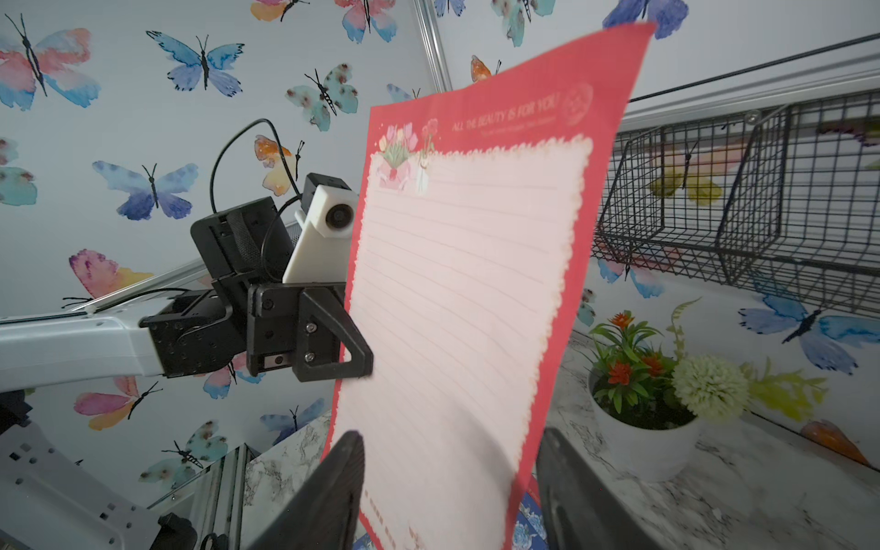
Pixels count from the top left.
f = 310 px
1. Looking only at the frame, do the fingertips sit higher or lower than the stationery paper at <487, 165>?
lower
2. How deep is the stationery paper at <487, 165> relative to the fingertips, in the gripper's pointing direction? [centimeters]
~5.9 centimeters
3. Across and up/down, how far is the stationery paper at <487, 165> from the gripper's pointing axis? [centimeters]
right 1.6 centimeters, up 7.0 centimeters
